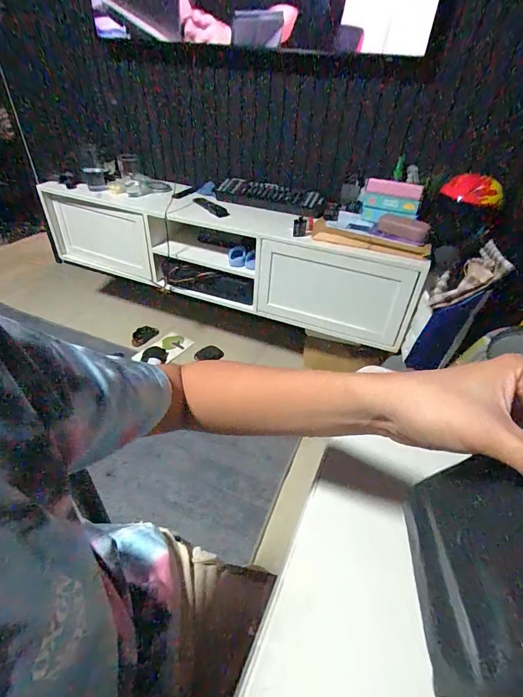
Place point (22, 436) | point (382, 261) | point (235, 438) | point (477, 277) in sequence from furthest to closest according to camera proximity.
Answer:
point (235, 438) → point (382, 261) → point (477, 277) → point (22, 436)

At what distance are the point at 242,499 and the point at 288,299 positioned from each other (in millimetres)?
730

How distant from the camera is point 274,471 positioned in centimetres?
121.2

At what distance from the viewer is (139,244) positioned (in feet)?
4.913

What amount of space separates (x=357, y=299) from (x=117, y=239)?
3.399ft

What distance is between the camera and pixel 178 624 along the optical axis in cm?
39.9

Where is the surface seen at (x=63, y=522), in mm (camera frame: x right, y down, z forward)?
(-142, 125, 255)

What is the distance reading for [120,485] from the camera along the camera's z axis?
1148 millimetres

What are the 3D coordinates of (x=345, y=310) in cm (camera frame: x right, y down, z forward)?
(30.7, -14.0, 130.1)

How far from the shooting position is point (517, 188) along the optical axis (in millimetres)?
1111

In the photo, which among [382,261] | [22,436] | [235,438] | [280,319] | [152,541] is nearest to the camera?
[22,436]

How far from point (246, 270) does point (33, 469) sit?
1230 mm

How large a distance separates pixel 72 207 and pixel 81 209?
0.045 meters

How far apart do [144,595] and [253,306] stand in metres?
1.134

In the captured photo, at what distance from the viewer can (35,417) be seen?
214mm

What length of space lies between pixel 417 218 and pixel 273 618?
122.7cm

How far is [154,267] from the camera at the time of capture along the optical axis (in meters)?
1.562

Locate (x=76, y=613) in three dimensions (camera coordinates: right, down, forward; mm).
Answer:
(-132, 188, 252)

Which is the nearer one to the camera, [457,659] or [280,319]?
[457,659]

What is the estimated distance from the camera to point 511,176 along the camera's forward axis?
3.625 feet

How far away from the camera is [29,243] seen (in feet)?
6.683

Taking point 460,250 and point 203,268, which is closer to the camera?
point 460,250

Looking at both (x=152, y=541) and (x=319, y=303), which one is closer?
(x=152, y=541)
